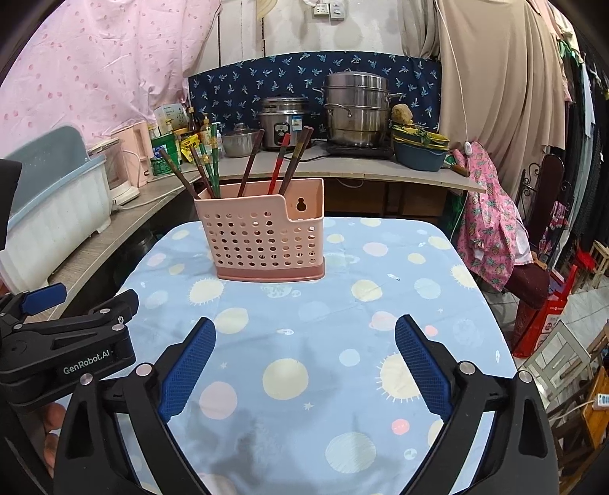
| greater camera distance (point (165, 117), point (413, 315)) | point (165, 117) |
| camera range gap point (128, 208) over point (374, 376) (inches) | 11 |
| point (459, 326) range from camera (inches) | 11 |
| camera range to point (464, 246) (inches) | 34 |
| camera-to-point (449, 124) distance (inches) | 36 |
